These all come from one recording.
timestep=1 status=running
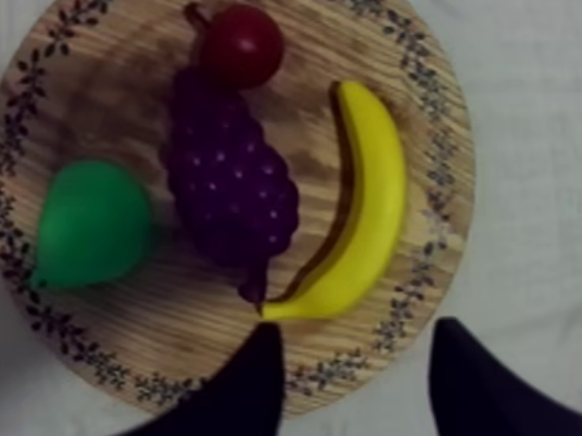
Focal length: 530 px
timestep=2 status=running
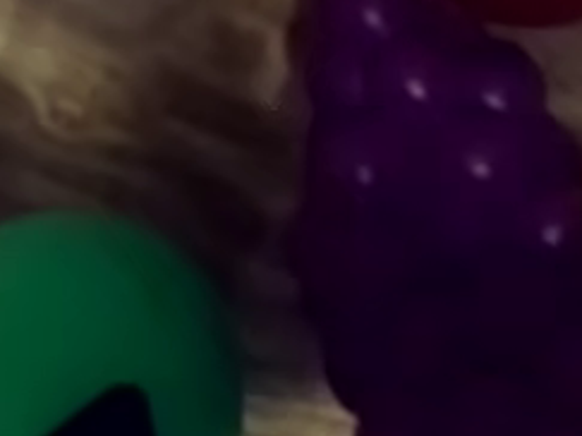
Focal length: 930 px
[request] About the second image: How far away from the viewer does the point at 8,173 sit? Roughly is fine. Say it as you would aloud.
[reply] twenty-one centimetres
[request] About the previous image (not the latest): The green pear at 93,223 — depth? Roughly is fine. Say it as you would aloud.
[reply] twenty-seven centimetres
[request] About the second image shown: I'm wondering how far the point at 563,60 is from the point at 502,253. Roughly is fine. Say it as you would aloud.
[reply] six centimetres
